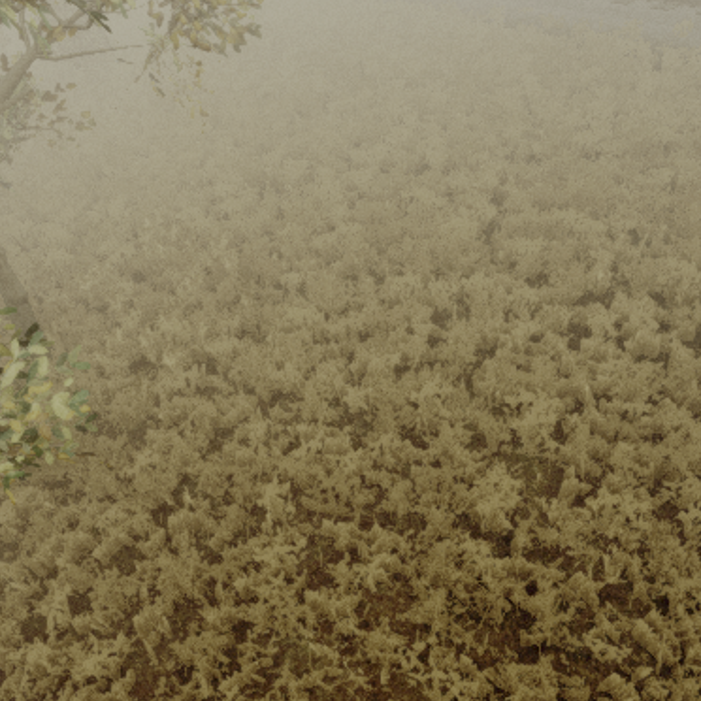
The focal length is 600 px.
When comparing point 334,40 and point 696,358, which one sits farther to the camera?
point 334,40

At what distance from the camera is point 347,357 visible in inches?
374

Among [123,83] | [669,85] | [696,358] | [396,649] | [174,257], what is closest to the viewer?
[396,649]

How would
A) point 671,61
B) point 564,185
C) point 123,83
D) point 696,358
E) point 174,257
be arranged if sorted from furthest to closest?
point 123,83 > point 671,61 > point 564,185 > point 174,257 > point 696,358

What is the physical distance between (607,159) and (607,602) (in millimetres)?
9289

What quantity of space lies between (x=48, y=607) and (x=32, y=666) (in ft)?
1.87

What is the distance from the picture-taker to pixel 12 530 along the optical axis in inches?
280

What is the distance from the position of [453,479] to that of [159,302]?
19.8 feet

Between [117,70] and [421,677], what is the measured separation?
1957 centimetres

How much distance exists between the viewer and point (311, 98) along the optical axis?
51.0ft

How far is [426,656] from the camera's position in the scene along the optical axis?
626cm

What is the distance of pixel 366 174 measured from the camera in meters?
13.2

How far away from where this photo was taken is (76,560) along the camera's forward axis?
709 centimetres

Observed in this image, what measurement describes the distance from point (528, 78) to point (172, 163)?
9.19m

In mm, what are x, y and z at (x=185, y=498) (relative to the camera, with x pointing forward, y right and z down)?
(7388, -2102, 1867)

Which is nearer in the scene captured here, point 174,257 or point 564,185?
point 174,257

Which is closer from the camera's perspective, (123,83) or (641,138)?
(641,138)

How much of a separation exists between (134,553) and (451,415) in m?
4.44

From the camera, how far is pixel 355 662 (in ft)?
20.4

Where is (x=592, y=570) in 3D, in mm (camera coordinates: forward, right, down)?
(6894, 2601, 2409)

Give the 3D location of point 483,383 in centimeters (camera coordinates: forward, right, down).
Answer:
(858, 178, 46)

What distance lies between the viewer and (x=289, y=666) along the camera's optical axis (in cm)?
618

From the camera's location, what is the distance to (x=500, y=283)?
33.7ft
